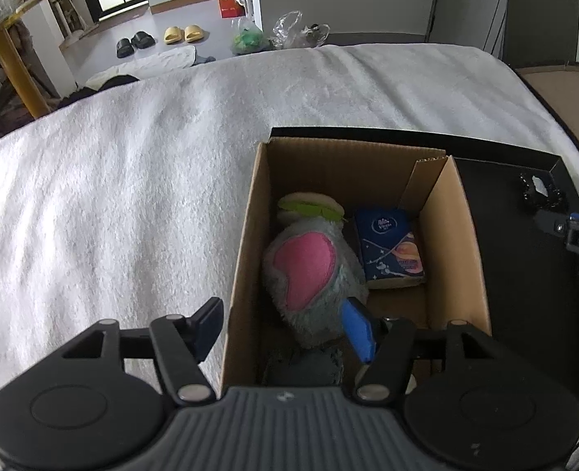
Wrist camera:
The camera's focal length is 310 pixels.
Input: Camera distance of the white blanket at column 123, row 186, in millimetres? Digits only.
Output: 342
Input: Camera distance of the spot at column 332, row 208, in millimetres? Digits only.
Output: 251
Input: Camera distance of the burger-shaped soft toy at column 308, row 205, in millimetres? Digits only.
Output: 246
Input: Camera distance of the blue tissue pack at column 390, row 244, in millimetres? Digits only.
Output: 244
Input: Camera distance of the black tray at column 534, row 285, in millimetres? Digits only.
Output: 243
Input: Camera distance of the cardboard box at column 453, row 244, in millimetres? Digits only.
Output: 201
